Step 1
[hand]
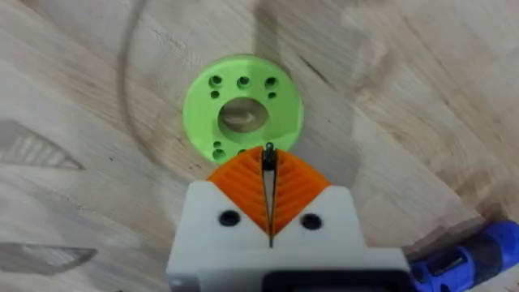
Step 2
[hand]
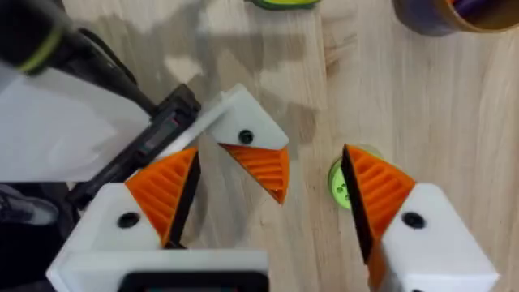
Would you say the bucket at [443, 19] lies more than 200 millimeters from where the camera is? yes
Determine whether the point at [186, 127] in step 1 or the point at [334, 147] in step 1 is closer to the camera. point at [186, 127] in step 1
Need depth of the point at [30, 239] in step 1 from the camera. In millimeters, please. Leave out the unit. 291
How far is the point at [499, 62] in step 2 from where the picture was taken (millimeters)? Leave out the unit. 419
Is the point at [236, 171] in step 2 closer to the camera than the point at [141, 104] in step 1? no
